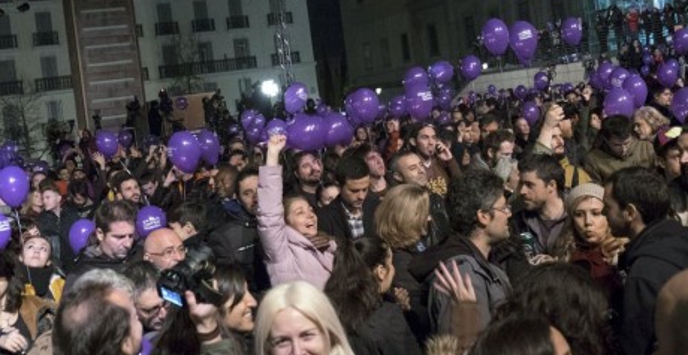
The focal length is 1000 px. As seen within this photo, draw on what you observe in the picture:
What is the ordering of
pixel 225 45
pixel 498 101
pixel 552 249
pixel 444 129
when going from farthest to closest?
pixel 225 45 > pixel 498 101 > pixel 444 129 > pixel 552 249

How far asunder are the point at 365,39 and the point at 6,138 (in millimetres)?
19830

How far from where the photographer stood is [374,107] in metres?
11.1

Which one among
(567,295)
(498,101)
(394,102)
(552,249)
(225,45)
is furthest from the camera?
(225,45)

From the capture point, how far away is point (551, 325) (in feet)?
9.38

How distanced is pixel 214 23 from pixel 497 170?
169ft

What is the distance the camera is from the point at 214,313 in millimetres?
3340

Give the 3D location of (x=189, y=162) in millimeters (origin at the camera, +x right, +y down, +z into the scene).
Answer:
(-1412, -136, 9098)

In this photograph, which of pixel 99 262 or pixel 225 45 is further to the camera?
pixel 225 45

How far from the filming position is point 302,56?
2307 inches

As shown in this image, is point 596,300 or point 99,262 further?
point 99,262

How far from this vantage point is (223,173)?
787 cm

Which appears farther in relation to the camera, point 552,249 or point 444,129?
point 444,129

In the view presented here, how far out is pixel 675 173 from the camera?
551 centimetres

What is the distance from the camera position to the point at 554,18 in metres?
40.5

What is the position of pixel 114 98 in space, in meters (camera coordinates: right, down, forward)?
(-4.97, -1.71, 21.52)

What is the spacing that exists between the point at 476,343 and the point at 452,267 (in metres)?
1.19

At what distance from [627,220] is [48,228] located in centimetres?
572

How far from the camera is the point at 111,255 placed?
5.62 metres

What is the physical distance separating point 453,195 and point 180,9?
178ft

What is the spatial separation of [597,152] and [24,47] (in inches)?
1987

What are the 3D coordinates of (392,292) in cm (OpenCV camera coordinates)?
(21, 50, 435)

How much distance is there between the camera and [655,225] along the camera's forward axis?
3.68 metres
